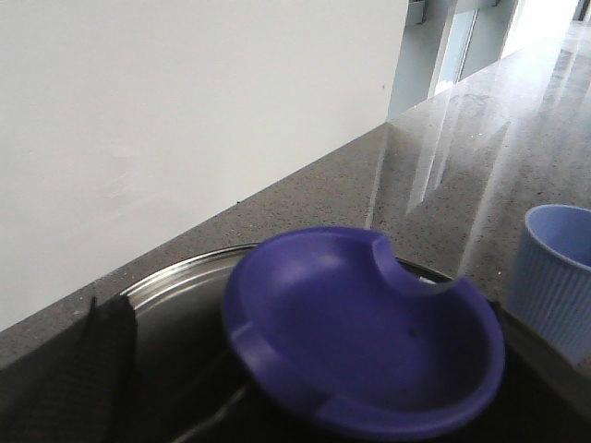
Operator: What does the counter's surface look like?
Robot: It is grey-brown with fine speckles and a glossy sheen.
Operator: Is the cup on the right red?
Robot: No, it's blue.
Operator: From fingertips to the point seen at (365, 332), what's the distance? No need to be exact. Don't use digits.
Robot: Twenty millimetres
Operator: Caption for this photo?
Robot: Kitchen-style counter seen from a gripper camera
